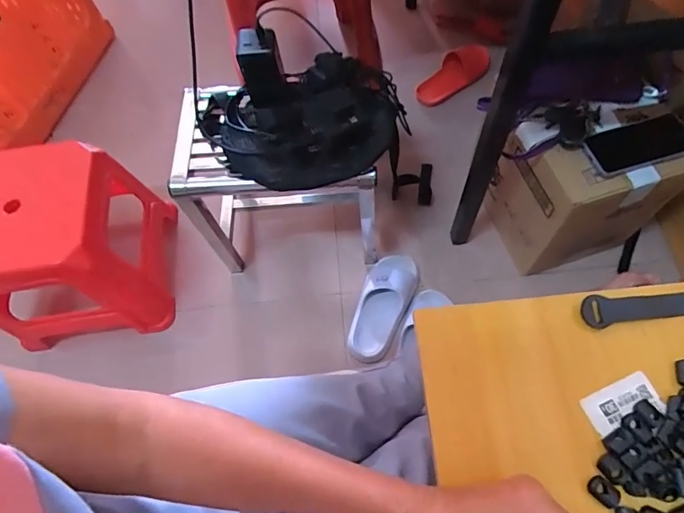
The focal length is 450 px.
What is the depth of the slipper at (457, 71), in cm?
115.0
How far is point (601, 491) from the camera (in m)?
0.321
